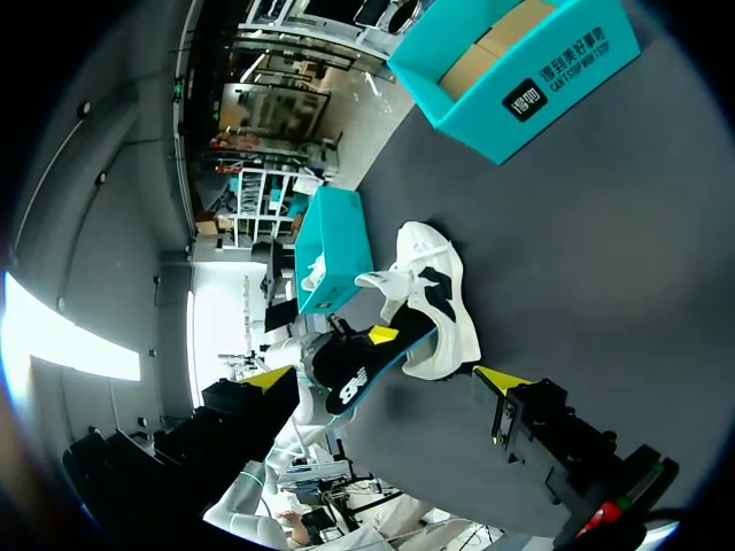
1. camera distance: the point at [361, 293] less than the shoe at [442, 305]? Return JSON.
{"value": false}
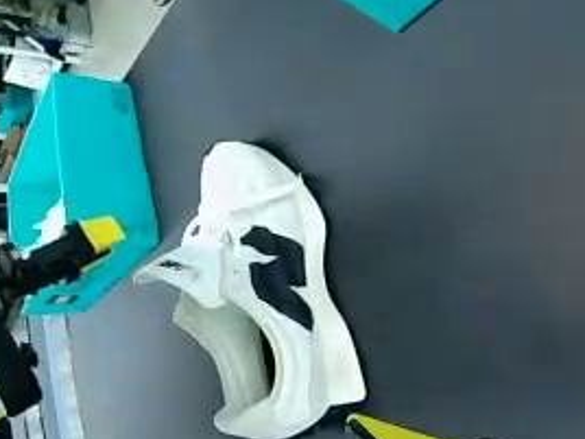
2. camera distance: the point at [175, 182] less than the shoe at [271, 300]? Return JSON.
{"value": false}
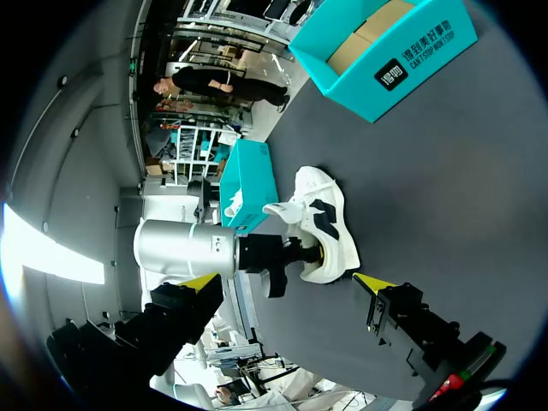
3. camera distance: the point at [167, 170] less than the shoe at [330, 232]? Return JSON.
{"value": false}
